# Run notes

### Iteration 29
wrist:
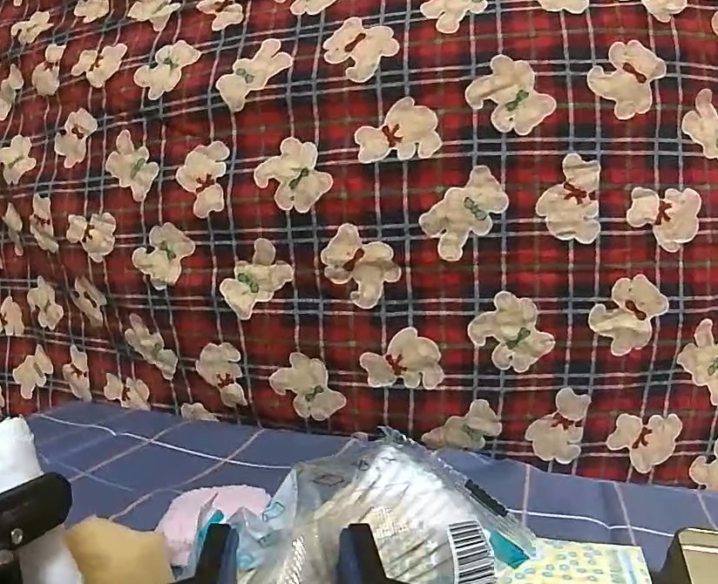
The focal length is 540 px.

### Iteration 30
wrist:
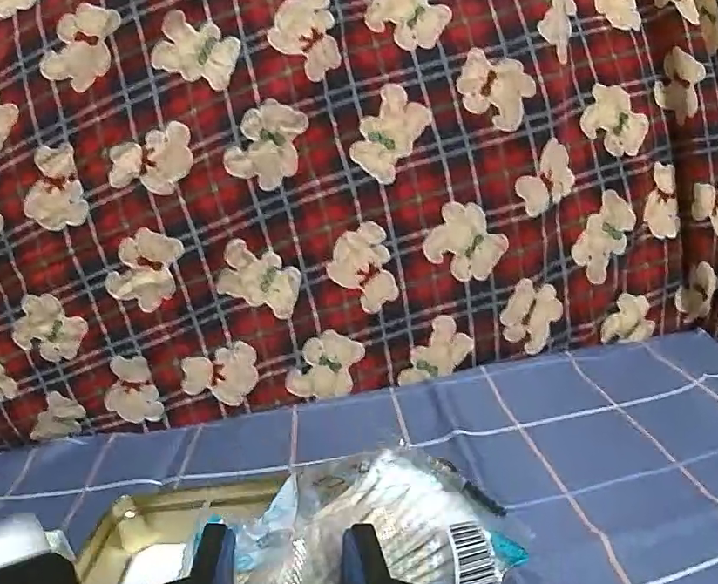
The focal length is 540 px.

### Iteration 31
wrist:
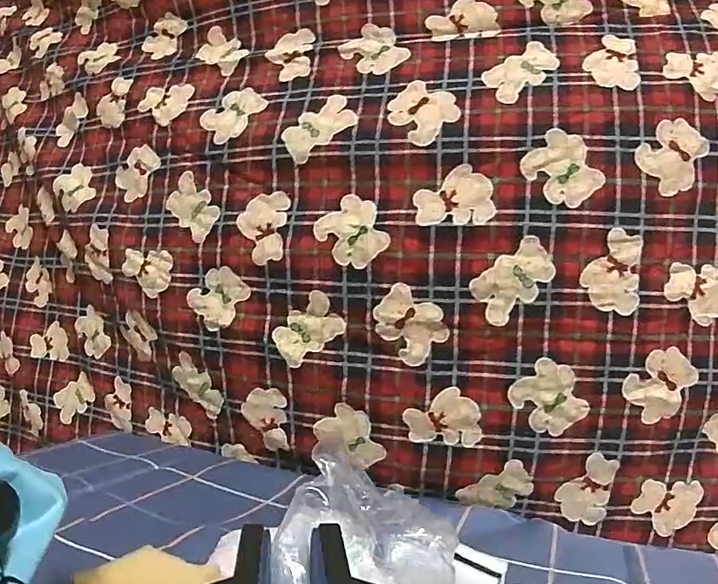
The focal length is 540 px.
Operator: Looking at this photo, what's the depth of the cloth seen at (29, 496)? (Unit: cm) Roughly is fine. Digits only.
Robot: 16
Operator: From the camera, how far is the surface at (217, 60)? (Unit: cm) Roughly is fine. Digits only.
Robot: 59
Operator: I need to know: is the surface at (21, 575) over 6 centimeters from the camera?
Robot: Yes
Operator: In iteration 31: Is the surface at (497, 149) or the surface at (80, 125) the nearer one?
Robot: surface at (497, 149)
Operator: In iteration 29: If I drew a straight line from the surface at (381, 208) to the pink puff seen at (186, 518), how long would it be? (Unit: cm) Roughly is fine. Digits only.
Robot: 30
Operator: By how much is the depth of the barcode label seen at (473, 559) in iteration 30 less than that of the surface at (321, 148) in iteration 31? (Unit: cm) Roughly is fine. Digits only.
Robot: 40
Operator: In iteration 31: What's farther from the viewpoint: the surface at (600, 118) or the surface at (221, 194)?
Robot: surface at (221, 194)
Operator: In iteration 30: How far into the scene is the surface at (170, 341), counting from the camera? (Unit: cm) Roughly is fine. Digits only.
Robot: 46
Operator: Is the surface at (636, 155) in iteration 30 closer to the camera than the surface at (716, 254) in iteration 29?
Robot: No
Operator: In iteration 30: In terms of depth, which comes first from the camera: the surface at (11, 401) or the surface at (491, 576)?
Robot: surface at (491, 576)
